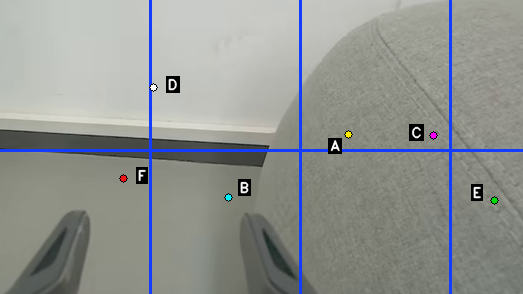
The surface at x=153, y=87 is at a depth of 55.4 centimeters.
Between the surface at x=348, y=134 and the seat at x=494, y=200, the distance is 7.9 centimeters.
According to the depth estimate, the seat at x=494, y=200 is 14.2 centimeters from the camera.
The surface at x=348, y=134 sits 21.0 centimeters from the camera.
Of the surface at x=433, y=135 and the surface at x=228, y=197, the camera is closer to the surface at x=433, y=135.
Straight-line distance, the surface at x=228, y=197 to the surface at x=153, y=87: 19.5 centimeters.
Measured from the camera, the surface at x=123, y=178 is 56.0 centimeters away.
